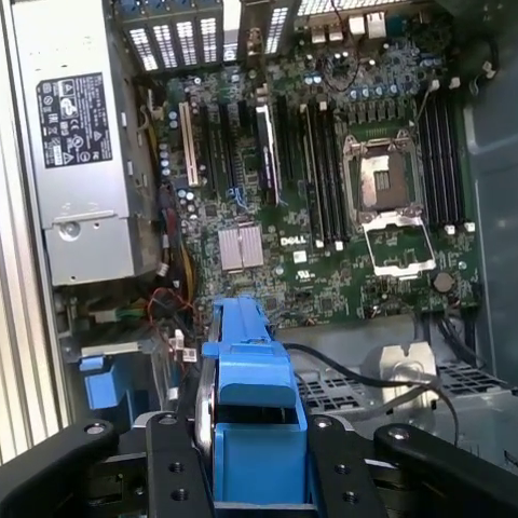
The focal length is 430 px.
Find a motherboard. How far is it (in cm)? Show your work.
Position in the image: (313, 164)
Endpoints: (300, 38), (332, 321)
Size in pixels = √((332 − 300)² + (321 − 38)²) = 285 px
Real size ≈ 30.0 cm
Depth = focal length × real size ÷ size in pixels = 430 × 30.0 ÷ 285 = 45.3 cm
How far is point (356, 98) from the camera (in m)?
0.45
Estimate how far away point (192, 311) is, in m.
0.43
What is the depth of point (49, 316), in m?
0.32
